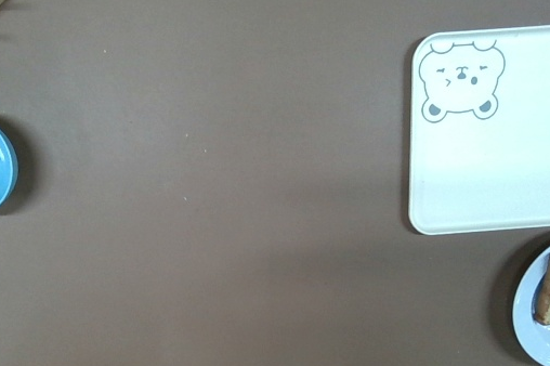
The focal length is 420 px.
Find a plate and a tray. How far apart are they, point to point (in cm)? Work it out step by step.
Plate: at (547, 343), depth ≈ 61.7 cm
Tray: at (492, 91), depth ≈ 56.0 cm
Gap across the image ≈ 37.2 cm
Depth gap = 61.7 - 56.0 = 5.7 cm
Distance = sqrt(gap across the image^2 + depth gap^2) = sqrt(37.2^2 + 5.7^2) = 37.6 cm
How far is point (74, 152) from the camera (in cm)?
56.7
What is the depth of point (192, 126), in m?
0.564
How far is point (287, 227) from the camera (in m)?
0.596
